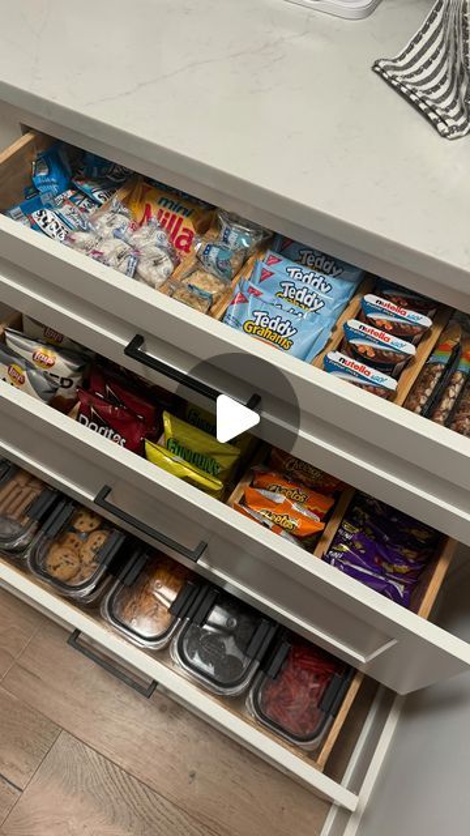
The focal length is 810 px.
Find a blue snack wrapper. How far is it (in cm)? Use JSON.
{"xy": [316, 259], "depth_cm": 108.2}
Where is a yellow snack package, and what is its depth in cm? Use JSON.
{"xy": [169, 213], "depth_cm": 116.0}
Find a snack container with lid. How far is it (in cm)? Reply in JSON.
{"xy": [299, 690], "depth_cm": 123.7}
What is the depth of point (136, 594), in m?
1.320
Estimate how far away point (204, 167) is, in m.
0.965
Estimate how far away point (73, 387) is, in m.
1.225
